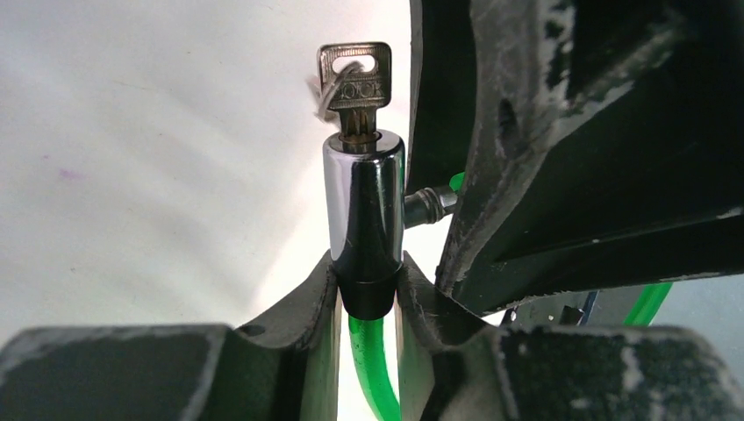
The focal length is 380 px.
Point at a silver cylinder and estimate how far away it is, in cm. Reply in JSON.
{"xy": [362, 167], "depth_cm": 9.1}
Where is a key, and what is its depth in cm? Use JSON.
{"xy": [362, 88], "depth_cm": 8.7}
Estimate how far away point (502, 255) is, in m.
0.090
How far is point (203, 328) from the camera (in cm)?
3.6
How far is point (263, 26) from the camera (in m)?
0.214
